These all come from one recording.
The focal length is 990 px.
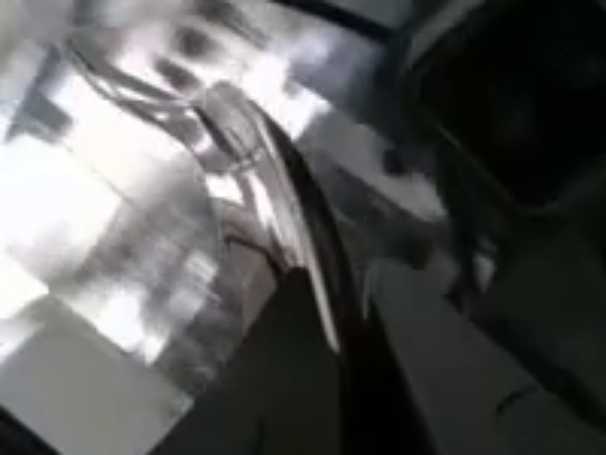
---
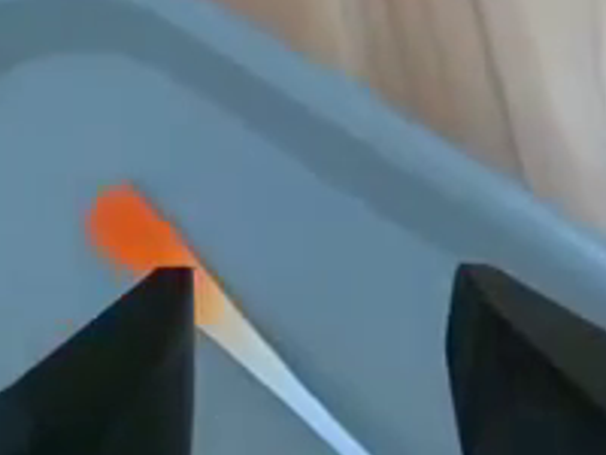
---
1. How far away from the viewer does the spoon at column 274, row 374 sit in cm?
24.6 cm
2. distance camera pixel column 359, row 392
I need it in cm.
24.4 cm
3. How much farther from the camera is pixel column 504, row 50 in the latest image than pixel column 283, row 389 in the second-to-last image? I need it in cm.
16.9 cm
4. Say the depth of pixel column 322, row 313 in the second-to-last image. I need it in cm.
9.2 cm
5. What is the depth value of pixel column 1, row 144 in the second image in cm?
26.3 cm
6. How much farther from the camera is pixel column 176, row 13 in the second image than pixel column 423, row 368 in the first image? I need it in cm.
15.6 cm
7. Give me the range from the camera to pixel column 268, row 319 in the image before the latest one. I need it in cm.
9.0 cm
